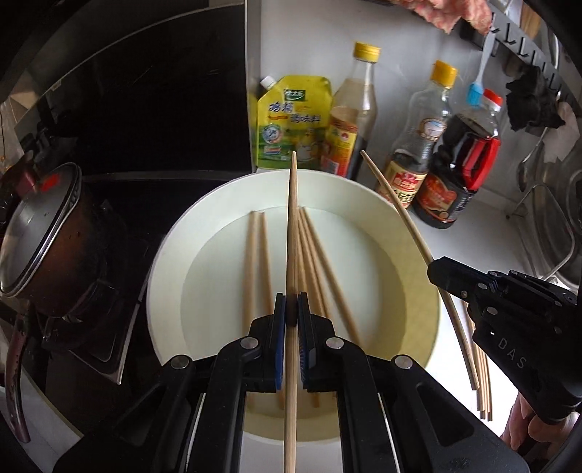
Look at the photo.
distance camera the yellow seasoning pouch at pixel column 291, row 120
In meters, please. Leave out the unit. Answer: 0.338
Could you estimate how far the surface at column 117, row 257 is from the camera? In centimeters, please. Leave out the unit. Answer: 21.8
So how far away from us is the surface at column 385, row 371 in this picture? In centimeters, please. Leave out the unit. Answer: 6.6
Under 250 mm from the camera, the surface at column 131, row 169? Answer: no
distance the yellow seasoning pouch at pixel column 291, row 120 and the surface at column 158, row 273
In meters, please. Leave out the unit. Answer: 0.309
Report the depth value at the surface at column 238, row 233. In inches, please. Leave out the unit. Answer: 11.0
